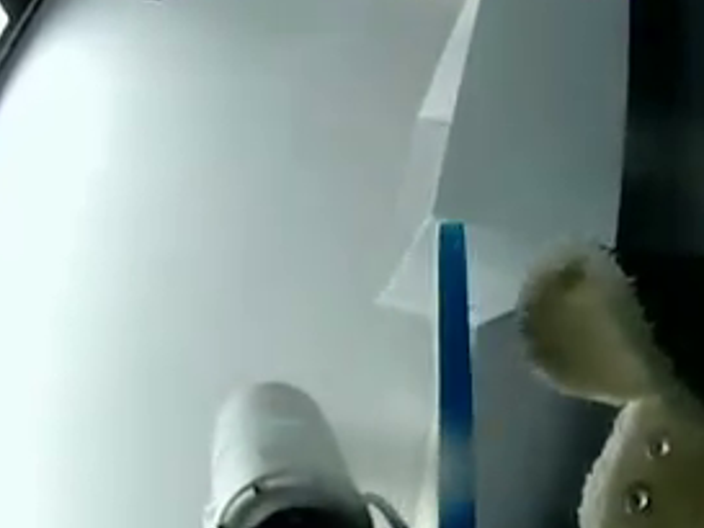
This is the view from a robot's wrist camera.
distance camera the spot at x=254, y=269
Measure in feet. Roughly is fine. 5 feet or so.
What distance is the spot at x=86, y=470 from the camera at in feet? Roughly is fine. I'd say 5 feet.
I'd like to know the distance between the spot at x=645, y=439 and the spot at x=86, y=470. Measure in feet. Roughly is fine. My estimate is 5 feet.
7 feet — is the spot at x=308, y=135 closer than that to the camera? Yes.
